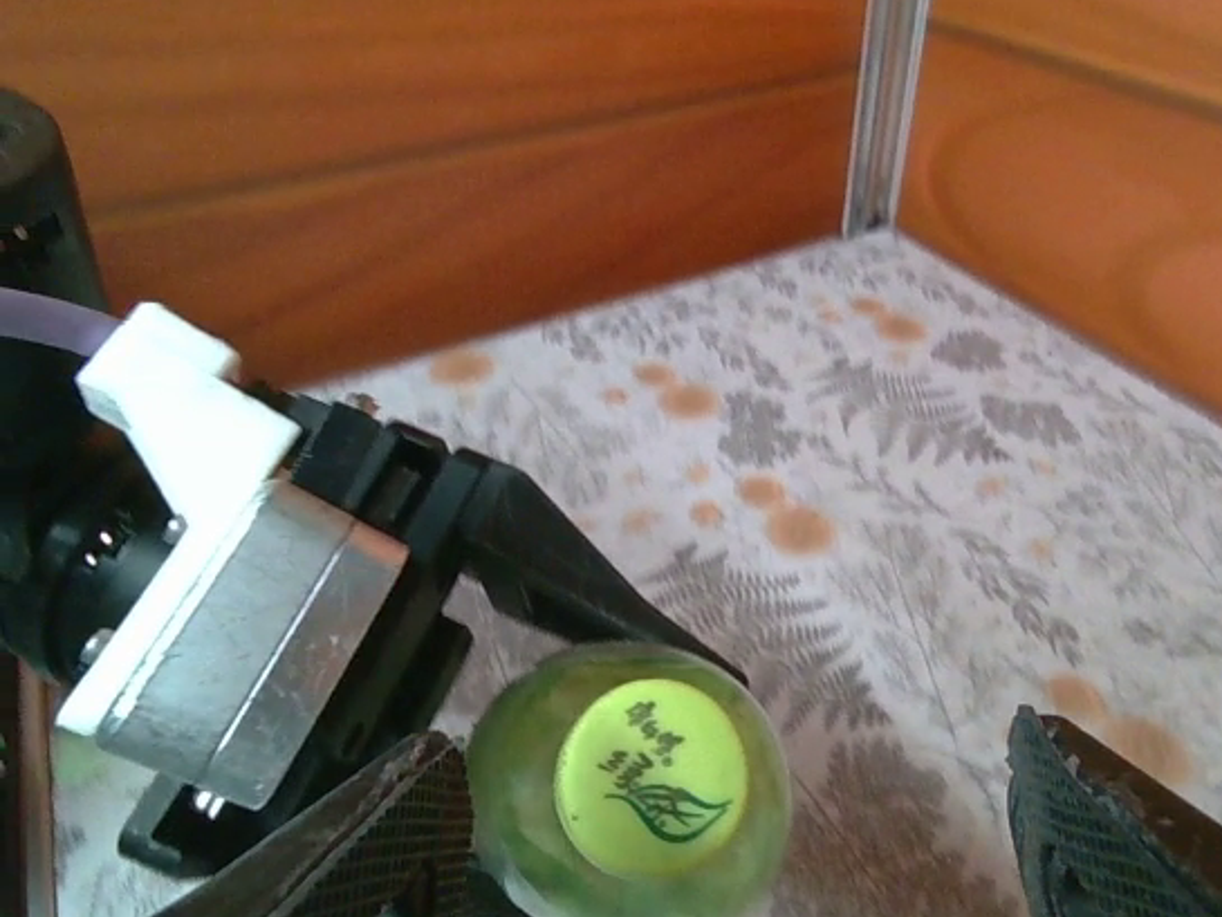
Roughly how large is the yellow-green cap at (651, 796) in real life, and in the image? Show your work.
Actual span ≈ 2.8 cm
Edges: (651, 680), (651, 875)
Span in the image = 875 - 680 = 195 px
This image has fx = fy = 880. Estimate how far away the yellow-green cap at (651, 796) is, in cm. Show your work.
Depth = focal length * actual span / span in the image = 880 * 2.8 / 195 = 12.6 cm
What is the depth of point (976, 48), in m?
0.740
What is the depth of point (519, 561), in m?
0.190
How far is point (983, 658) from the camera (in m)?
0.453
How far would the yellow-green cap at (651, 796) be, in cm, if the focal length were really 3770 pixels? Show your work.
Depth = focal length * actual span / span in the image = 3770 * 2.8 / 195 = 54.1 cm
